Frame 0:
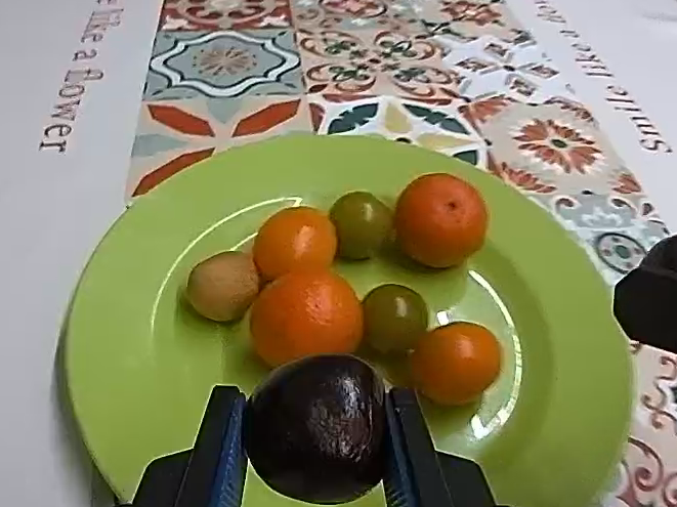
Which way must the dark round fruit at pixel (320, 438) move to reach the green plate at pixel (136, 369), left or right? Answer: left
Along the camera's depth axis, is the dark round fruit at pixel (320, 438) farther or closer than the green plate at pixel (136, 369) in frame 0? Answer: closer
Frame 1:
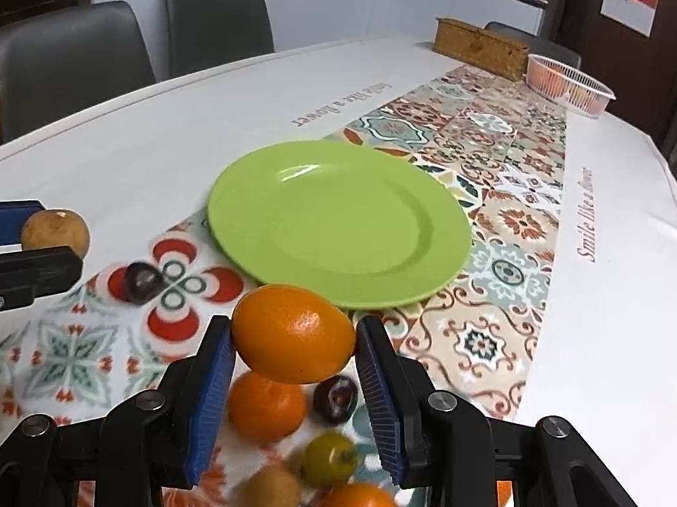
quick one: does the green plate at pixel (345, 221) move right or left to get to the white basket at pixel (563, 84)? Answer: right
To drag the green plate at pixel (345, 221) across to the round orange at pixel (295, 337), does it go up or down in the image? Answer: down
